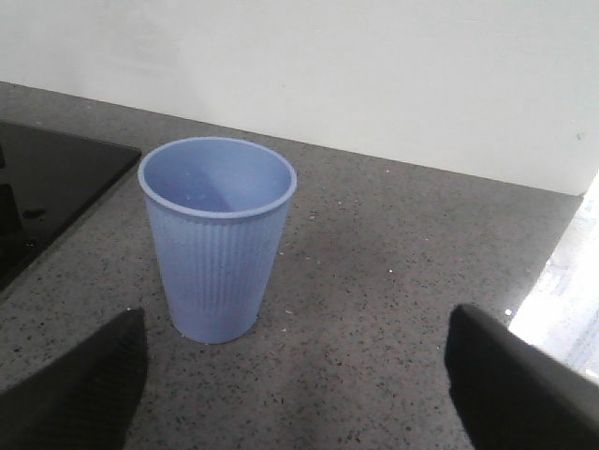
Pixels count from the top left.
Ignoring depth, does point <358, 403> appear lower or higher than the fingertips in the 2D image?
In the 2D image, point <358, 403> appears lower than the fingertips.
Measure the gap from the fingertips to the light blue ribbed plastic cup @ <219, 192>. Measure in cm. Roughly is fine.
I estimate 17 cm.
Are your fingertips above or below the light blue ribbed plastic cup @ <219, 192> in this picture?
The fingertips appear below the light blue ribbed plastic cup @ <219, 192> in the picture.
